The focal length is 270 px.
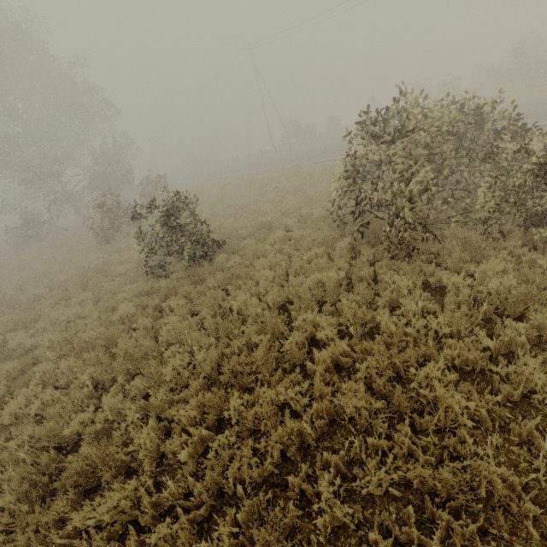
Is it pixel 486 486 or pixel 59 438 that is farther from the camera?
pixel 59 438

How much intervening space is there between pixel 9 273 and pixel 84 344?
1754 centimetres

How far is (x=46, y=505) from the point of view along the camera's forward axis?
4.30 m

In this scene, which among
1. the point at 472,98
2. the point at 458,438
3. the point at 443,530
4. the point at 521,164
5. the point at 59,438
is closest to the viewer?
the point at 443,530

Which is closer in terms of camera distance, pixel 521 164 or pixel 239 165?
pixel 521 164

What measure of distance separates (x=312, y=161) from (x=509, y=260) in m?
18.0

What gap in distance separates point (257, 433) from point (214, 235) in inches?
374

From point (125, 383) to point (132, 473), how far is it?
6.83 feet

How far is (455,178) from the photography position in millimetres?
7844

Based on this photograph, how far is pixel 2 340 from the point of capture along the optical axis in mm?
9688

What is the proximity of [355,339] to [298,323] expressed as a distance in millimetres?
1343

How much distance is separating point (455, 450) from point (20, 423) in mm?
8069

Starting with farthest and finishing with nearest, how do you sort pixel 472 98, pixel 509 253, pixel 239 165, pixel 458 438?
1. pixel 239 165
2. pixel 472 98
3. pixel 509 253
4. pixel 458 438

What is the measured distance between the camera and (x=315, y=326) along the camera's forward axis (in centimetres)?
568

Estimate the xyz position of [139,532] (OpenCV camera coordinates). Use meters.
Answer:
(-1.76, 3.42, 3.61)

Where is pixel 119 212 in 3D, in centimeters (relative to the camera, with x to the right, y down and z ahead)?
(-1006, -398, 1783)

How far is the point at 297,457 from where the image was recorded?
3.79 m

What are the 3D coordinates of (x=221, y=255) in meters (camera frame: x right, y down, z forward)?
(-1.78, -0.60, 9.40)

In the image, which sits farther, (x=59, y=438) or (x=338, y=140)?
(x=338, y=140)

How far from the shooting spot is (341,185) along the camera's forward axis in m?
8.30

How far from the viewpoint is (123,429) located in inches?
182

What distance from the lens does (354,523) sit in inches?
121
